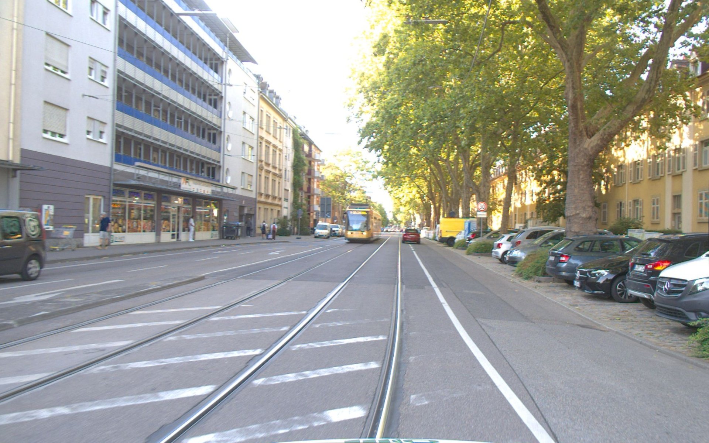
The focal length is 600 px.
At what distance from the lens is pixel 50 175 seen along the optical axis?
25651 mm

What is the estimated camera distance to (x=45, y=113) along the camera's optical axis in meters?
25.4

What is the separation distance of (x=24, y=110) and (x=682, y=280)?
2392cm

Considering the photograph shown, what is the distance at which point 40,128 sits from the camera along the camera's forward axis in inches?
978

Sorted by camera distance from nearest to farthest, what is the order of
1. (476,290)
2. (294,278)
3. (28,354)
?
1. (28,354)
2. (476,290)
3. (294,278)

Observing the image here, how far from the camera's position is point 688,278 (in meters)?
9.39

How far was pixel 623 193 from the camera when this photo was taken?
1890 inches

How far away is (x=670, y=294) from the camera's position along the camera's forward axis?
9.79m

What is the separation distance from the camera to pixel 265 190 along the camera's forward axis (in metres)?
67.5

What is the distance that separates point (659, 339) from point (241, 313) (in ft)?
22.4

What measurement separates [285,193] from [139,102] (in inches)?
1595

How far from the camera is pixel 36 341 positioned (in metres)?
7.62

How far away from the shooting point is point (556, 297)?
15.1m

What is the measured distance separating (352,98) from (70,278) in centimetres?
5010

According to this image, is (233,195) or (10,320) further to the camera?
(233,195)

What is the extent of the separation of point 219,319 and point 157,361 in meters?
2.98

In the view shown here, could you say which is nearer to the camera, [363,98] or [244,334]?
[244,334]

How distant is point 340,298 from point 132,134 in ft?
85.7

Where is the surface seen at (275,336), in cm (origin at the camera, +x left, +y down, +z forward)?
(118, 157, 833)

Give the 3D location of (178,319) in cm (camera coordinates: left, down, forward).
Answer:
(292, 155, 954)

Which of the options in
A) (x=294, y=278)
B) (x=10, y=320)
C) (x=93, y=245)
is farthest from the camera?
(x=93, y=245)

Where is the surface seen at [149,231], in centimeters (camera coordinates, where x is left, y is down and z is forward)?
(1282, 79, 3617)

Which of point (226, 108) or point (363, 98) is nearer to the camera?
point (226, 108)
